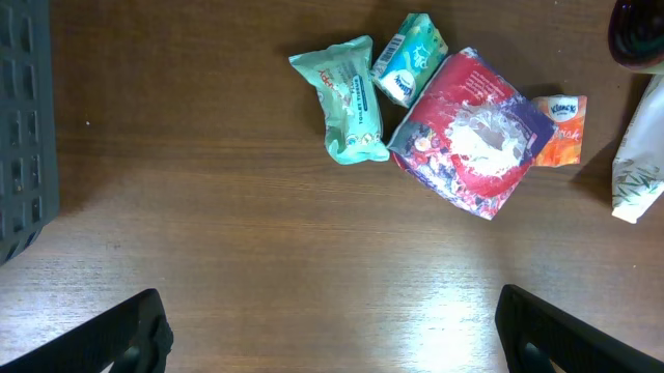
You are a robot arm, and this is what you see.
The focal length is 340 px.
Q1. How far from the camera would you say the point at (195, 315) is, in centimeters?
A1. 37.8 cm

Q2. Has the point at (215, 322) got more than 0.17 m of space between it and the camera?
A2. yes

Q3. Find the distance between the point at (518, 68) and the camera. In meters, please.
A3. 0.378 m

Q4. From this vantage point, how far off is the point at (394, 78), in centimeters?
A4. 32.2 cm

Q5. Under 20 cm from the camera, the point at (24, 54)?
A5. no

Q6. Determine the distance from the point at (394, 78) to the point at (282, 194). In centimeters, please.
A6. 16.6 cm

